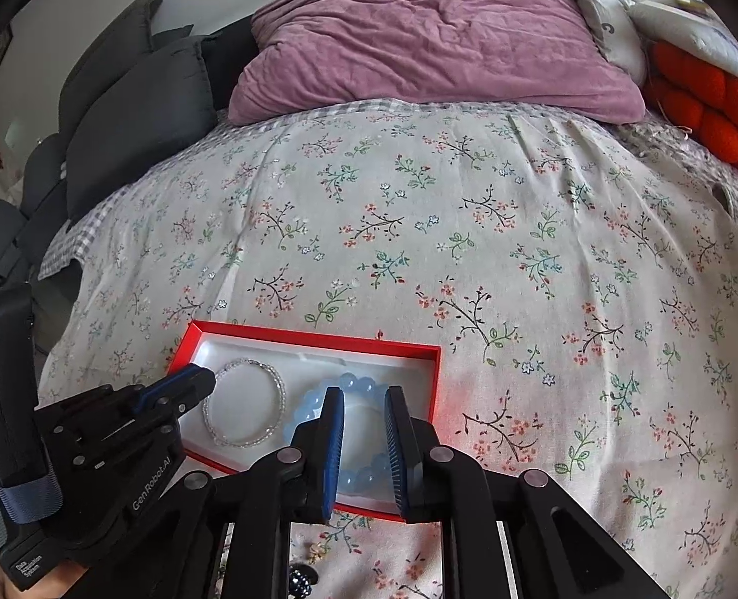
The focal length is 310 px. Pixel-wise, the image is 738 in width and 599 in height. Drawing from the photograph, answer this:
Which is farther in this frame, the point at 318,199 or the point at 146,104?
the point at 146,104

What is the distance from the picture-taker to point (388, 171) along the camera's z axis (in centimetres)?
30.8

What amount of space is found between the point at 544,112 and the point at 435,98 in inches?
7.08

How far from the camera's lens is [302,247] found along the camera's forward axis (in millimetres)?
295

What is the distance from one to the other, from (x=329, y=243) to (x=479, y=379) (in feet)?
0.596

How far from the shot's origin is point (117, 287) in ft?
1.255

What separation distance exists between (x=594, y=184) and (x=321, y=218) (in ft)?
0.962

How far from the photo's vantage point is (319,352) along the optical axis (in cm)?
18.6

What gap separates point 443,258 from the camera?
0.830 feet

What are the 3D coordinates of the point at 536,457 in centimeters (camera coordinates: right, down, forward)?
(10.5, 9.7, 15.4)

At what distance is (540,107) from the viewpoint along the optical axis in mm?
385

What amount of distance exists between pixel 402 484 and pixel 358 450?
10.0cm

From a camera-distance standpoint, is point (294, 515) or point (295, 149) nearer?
point (294, 515)

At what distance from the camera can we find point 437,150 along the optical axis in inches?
12.15

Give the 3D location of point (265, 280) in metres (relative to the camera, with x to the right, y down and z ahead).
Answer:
(-0.097, -0.019, 0.279)

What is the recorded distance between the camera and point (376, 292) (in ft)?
0.811

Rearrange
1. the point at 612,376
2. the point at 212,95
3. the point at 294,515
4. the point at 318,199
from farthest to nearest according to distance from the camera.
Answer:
the point at 212,95 > the point at 318,199 > the point at 612,376 > the point at 294,515

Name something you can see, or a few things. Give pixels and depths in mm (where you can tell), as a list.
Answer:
- blue bead bracelet (351,383)
- floral bedspread (514,265): 235 mm
- small dark trinket (302,581)
